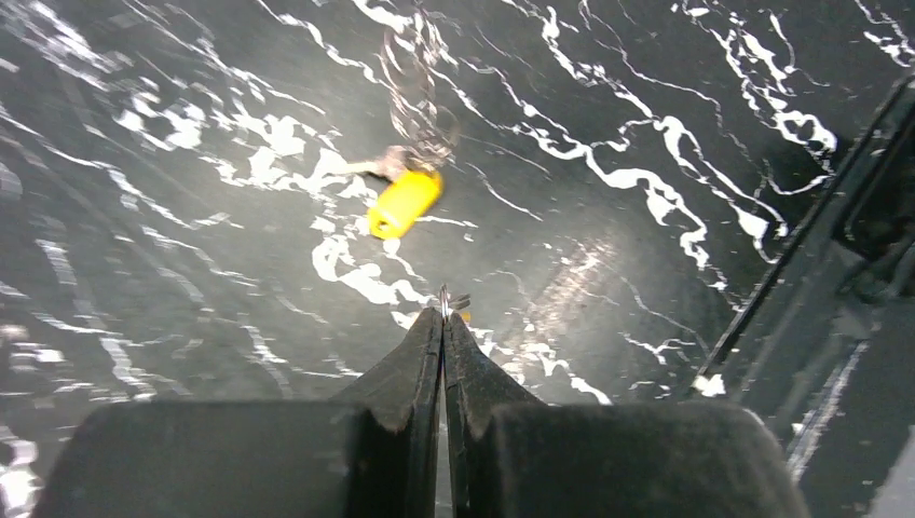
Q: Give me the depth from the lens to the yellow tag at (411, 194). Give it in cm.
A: 25.7 cm
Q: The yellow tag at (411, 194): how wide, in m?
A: 0.023 m
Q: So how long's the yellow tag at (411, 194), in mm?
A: 50 mm
